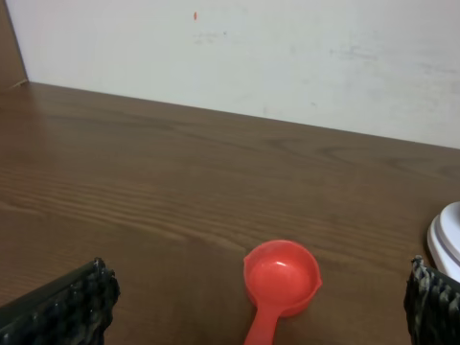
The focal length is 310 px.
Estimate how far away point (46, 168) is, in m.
0.396
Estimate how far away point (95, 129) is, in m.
0.492
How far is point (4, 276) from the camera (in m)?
0.262
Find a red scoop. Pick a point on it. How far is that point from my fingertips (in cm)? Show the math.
Where the fingertips would meet: pixel (261, 282), depth ≈ 9.5 cm
Red scoop: pixel (282, 268), depth ≈ 30.1 cm
Ahead = object depth - fingertip depth = 30.1 - 9.5 = 20.6 cm
Right of the fingertips ≈ 1.8 cm
Down from the fingertips ≈ 5.9 cm
Total distance = sqrt(ahead^2 + right^2 + down^2) = sqrt(20.6^2 + 1.8^2 + 5.9^2) = 21.5 cm
